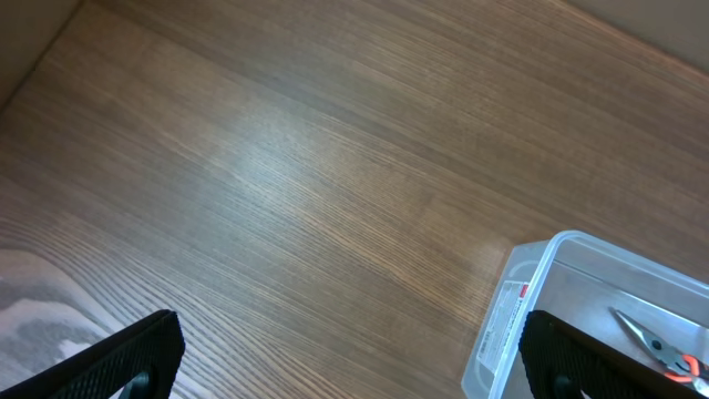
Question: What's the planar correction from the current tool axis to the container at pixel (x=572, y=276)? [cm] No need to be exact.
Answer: right: 23 centimeters, down: 17 centimeters

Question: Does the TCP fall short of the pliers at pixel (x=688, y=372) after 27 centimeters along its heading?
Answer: no

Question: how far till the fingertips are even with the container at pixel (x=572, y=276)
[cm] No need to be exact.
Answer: 23 centimeters

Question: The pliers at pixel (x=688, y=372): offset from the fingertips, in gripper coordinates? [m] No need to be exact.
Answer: right: 0.33 meters, down: 0.24 meters, forward: 0.17 meters

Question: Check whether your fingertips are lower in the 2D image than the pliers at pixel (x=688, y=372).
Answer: no

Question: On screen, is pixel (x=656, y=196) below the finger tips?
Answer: no

